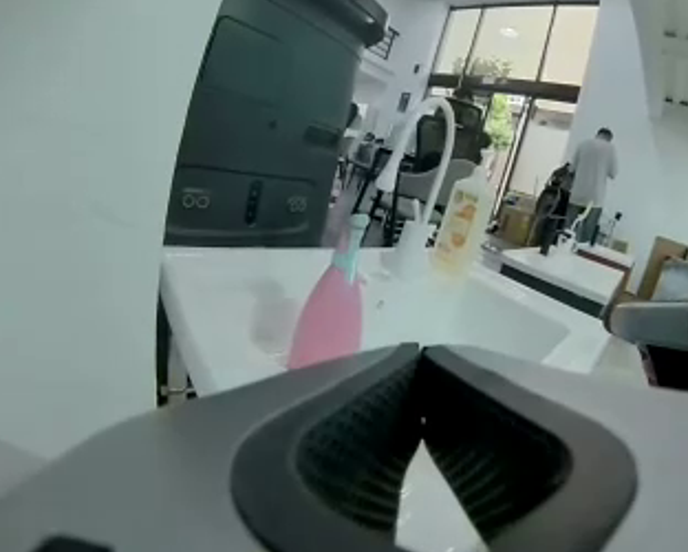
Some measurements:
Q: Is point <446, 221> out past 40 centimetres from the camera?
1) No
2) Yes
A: 2
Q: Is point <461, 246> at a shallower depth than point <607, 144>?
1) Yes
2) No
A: 1
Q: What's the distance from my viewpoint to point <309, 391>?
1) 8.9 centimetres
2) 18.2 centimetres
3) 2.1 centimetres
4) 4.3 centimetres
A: 1
